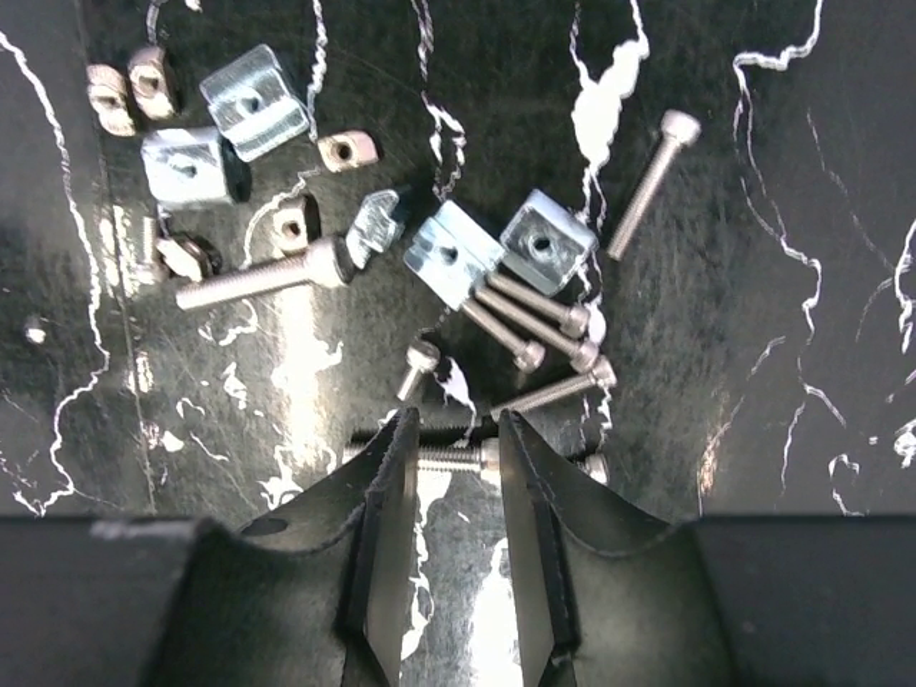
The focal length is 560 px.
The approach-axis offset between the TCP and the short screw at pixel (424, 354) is 0.5 in.
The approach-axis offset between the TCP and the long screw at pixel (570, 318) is 0.6 in.
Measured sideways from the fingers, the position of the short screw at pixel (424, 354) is 0.3 in left.
